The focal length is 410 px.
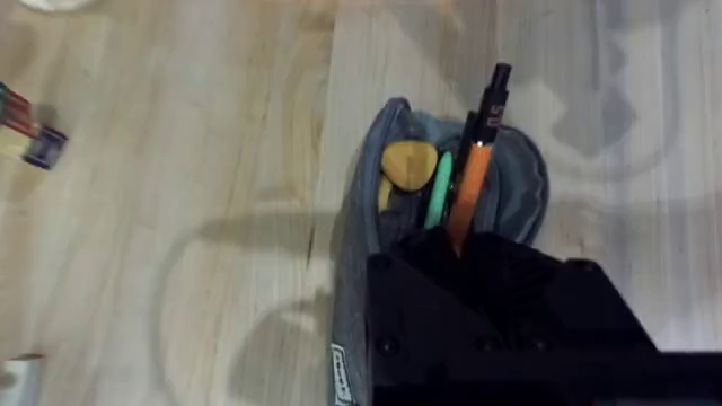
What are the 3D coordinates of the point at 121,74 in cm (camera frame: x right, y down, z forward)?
(-19.0, -10.6, 32.9)

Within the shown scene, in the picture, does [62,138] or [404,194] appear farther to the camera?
[62,138]

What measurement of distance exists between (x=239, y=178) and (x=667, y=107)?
0.358 meters

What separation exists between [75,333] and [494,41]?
395mm

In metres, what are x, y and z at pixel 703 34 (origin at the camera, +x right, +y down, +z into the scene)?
(0.303, -0.151, 0.360)

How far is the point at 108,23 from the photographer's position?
33.8 centimetres

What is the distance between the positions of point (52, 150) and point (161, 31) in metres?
0.127

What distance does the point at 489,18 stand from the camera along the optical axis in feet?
1.163

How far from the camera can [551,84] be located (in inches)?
13.58

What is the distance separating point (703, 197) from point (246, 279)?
36.8cm

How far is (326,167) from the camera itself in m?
0.322

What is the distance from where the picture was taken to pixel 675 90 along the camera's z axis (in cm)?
34.9

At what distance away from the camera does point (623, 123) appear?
341 millimetres

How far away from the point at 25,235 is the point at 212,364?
0.168m

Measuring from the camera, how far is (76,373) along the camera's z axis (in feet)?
0.929

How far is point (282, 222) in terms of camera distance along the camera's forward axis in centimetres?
31.2

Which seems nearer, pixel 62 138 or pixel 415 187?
pixel 415 187

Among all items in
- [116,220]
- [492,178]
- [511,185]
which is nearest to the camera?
[511,185]

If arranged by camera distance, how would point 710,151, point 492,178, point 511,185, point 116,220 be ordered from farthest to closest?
point 710,151
point 116,220
point 492,178
point 511,185

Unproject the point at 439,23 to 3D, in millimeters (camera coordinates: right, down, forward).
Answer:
(70, -157, 351)

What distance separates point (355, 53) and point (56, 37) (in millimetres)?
243

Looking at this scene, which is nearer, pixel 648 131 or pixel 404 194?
pixel 404 194

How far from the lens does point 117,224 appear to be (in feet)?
1.001
